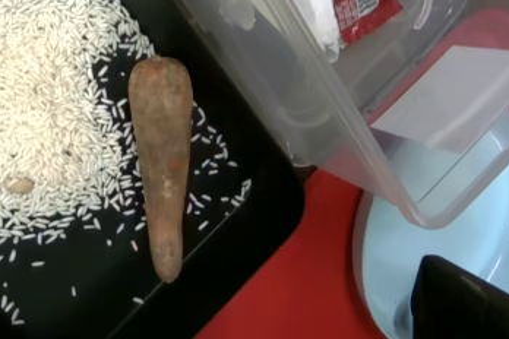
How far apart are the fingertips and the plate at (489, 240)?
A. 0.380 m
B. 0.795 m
A.
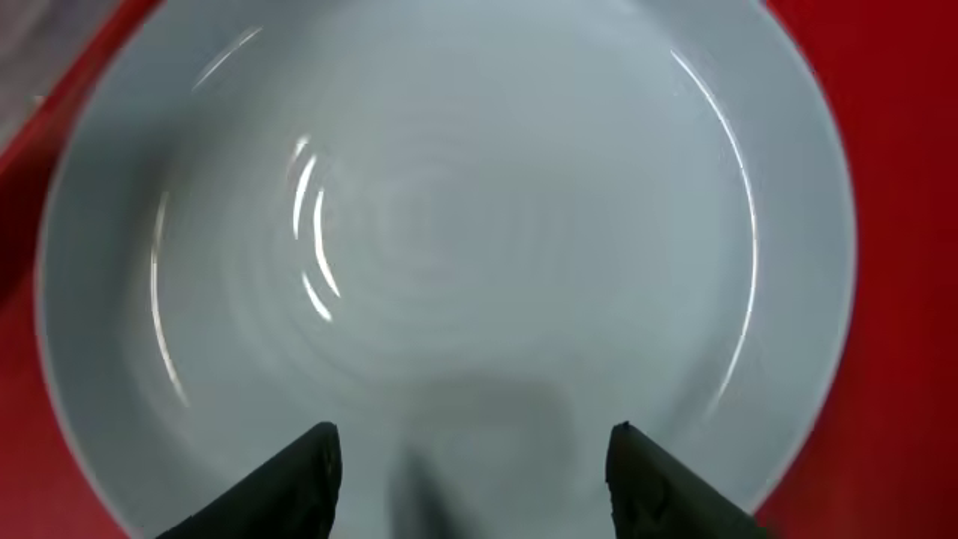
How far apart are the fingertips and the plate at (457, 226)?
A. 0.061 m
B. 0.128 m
A.
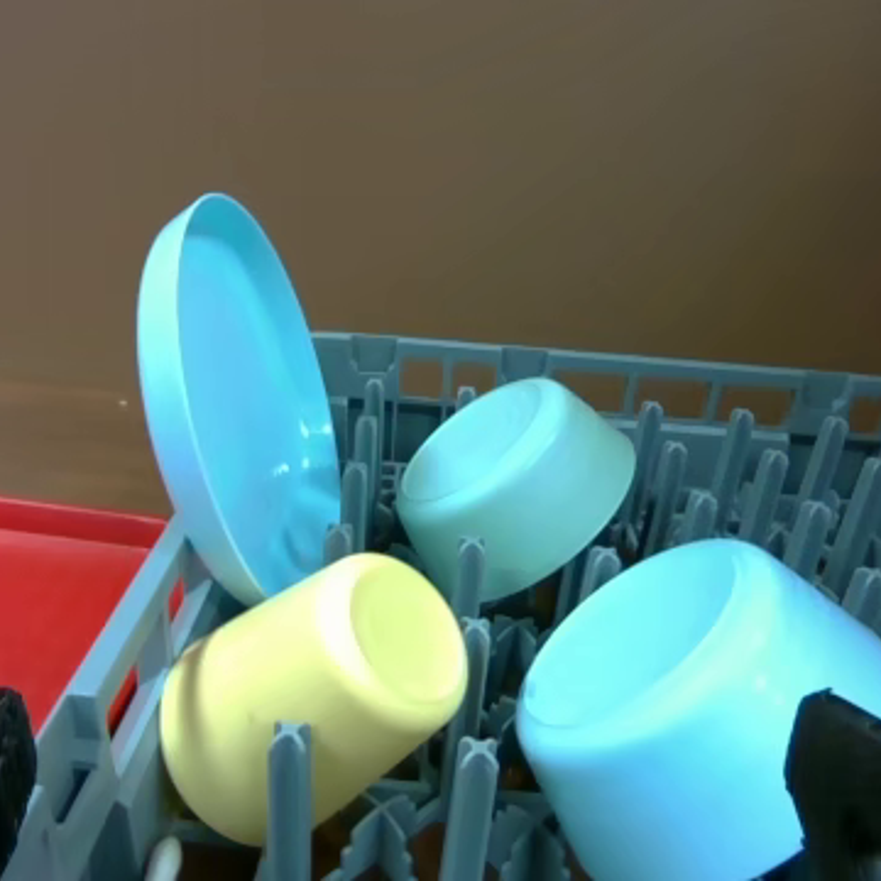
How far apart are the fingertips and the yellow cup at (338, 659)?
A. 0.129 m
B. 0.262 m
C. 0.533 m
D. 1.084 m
A.
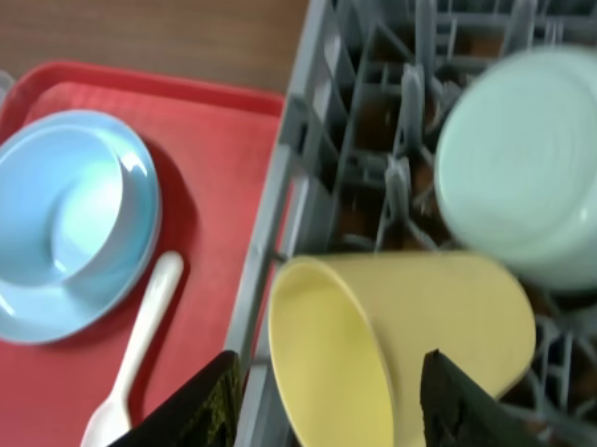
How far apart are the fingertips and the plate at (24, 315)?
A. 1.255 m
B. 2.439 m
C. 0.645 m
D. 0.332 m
D.
